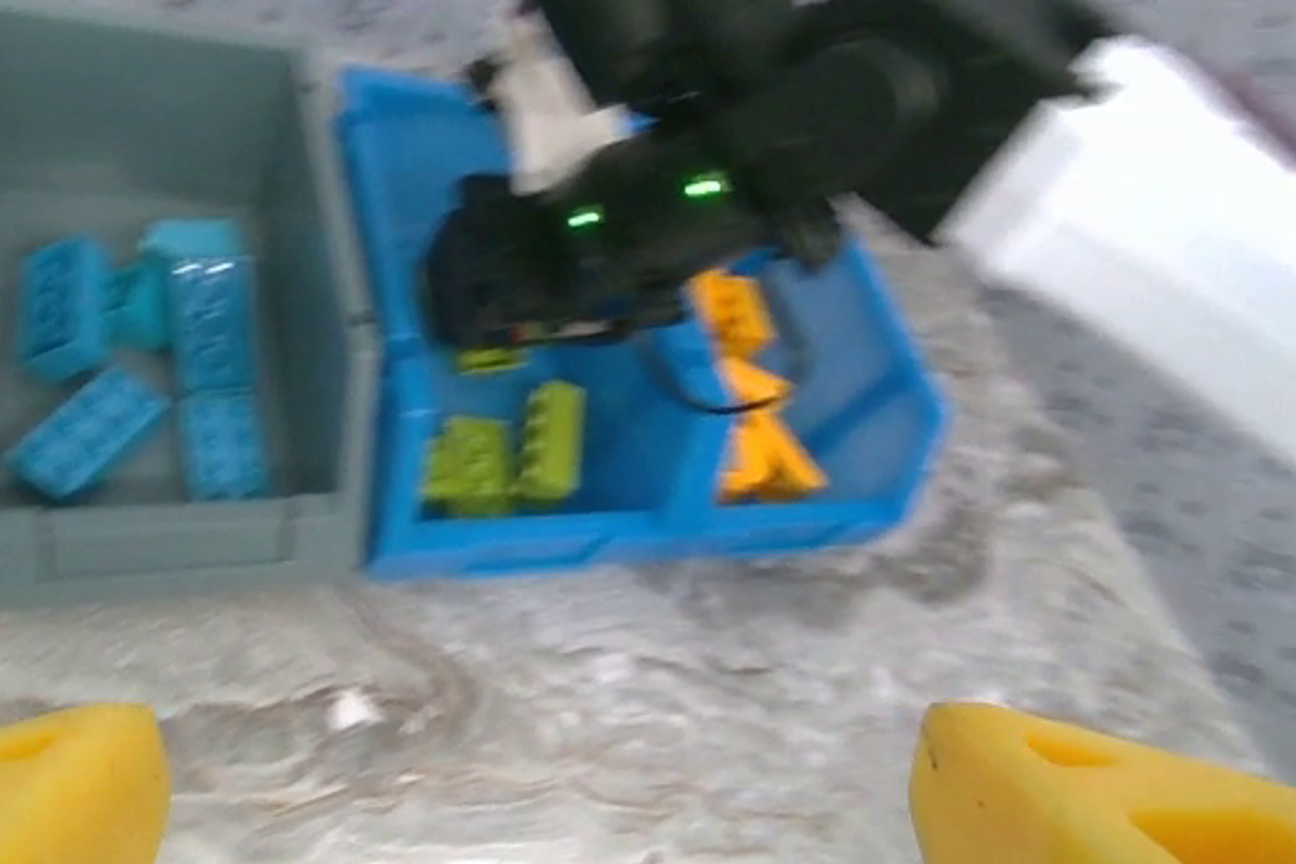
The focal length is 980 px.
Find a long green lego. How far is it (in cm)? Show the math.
Location: (552, 428)
Edge pixels: (522, 439), (581, 447)
Size in pixels = √((581 - 522)² + (447 - 439)²) = 60 px
Real size ≈ 3.1 cm
Distance from the camera = focal length · real size / size in pixels = 980 · 3.1 / 60 = 50.6 cm
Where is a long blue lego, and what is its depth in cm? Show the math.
Location: (222, 445)
Edge pixels: (181, 452), (260, 442)
Size in pixels = √((260 - 181)² + (452 - 442)²) = 80 px
Real size ≈ 3.5 cm
Distance from the camera = focal length · real size / size in pixels = 980 · 3.5 / 80 = 42.9 cm
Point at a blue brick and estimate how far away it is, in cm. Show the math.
Location: (100, 425)
Edge pixels: (34, 483), (146, 385)
Size in pixels = √((146 - 34)² + (483 - 385)²) = 149 px
Real size ≈ 6.5 cm
Distance from the camera = focal length · real size / size in pixels = 980 · 6.5 / 149 = 42.8 cm
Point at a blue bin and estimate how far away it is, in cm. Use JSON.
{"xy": [867, 408], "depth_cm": 55.1}
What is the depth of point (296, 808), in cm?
39.3
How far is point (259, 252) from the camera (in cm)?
52.5
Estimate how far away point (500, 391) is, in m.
0.549
